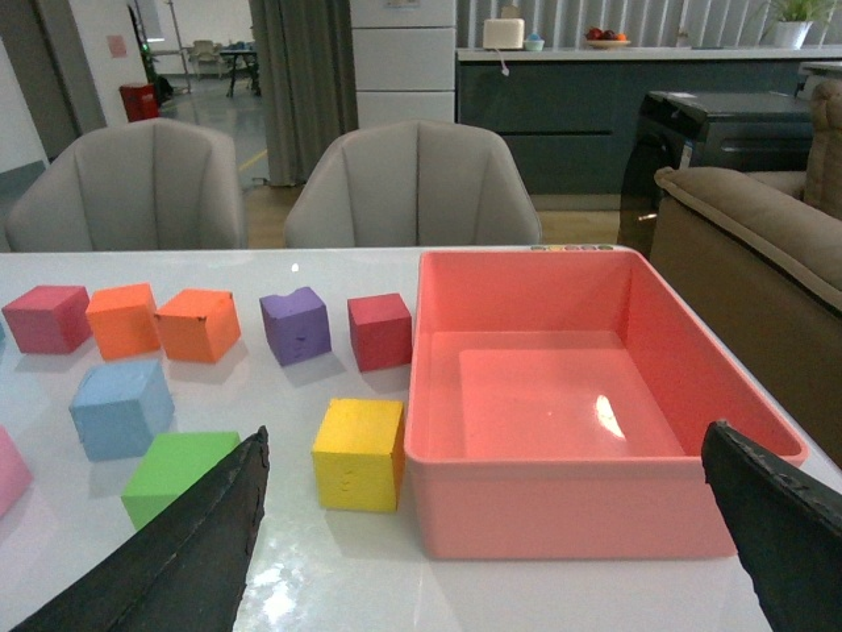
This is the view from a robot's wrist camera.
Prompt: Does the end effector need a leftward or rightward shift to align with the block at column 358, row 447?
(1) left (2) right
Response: 1

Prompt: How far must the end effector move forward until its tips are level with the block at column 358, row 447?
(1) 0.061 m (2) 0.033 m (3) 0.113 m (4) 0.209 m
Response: 4

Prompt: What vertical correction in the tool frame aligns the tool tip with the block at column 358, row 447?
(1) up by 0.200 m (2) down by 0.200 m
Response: 2

